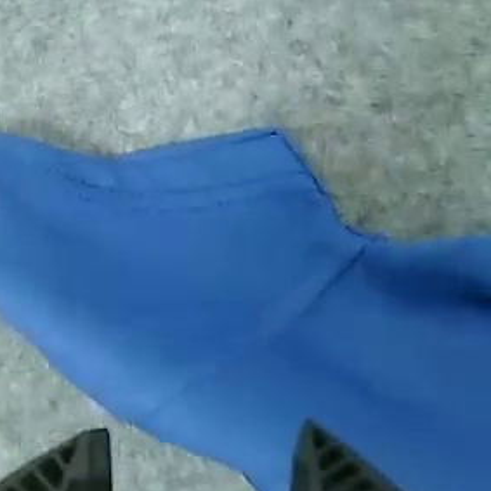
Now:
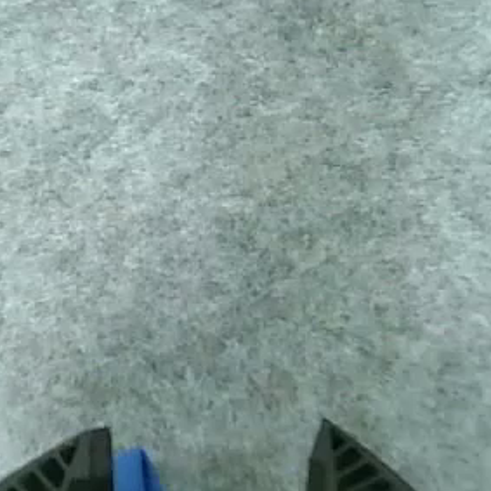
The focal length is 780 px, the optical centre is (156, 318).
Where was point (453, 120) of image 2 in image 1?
out of view
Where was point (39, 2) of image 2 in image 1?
out of view
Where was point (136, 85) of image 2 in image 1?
out of view
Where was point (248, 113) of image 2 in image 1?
out of view
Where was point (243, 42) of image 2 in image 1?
out of view
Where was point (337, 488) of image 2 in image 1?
on the gripper
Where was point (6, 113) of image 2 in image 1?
out of view
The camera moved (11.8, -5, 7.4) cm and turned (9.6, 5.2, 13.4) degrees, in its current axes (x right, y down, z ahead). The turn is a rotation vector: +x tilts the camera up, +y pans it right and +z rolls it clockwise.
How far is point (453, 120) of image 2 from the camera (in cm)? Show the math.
Same point in image 1: out of view, so can't triangulate
Estimated depth ≈ 16.4 cm
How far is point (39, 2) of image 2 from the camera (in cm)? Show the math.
Same point in image 1: out of view, so can't triangulate
Estimated depth ≈ 18.9 cm
